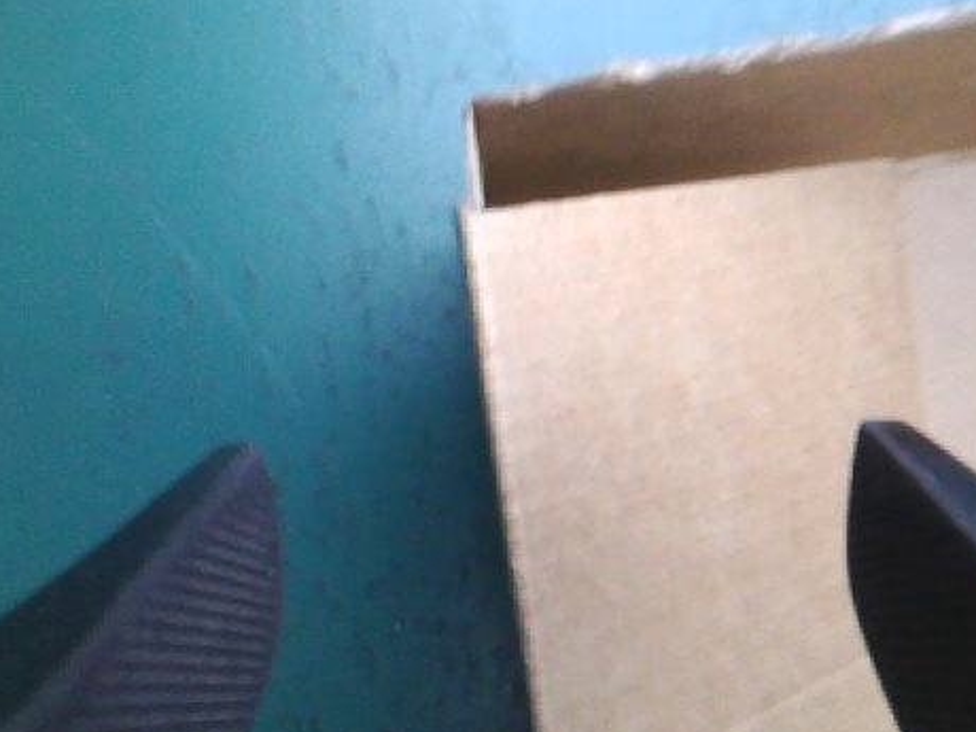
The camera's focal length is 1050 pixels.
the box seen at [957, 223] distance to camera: 11.0 inches.
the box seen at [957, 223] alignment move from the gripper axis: 4.2 inches right, 0.9 inches down.
